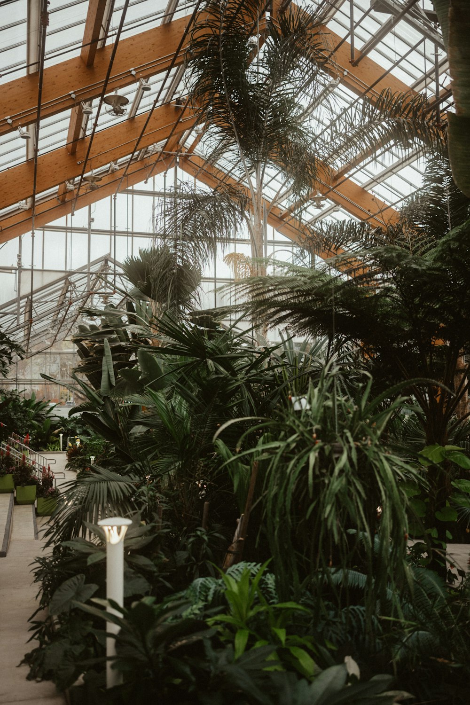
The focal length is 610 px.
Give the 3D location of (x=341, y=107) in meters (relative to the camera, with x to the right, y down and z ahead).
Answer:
(0.91, -2.09, 5.23)

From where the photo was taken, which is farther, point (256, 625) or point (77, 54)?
point (77, 54)

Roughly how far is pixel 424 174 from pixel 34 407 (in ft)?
38.9

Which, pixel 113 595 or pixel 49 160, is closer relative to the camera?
pixel 113 595

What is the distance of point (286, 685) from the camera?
1857 millimetres

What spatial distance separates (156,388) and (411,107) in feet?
8.99

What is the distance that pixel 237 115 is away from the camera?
5.00 metres

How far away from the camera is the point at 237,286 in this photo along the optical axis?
3824 mm

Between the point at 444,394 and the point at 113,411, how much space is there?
2.23 metres

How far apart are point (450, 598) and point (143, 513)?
1.65 metres

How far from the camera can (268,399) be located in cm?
344

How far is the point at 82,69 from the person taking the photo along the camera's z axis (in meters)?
7.89

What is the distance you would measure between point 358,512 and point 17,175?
9.40 meters

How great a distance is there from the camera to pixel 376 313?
141 inches

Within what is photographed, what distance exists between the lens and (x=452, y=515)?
3.35 metres

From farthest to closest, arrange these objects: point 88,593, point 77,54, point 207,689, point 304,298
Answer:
point 77,54
point 304,298
point 88,593
point 207,689

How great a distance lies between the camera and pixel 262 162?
5.28 m

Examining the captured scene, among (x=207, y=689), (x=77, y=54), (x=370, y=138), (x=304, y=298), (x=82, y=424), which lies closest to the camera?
(x=207, y=689)

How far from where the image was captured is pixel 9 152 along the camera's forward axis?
937 cm

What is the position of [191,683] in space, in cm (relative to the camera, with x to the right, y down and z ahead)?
(-15, 111, 206)

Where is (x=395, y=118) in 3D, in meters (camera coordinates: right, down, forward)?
(1.22, -1.77, 4.62)

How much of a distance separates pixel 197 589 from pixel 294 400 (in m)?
0.95
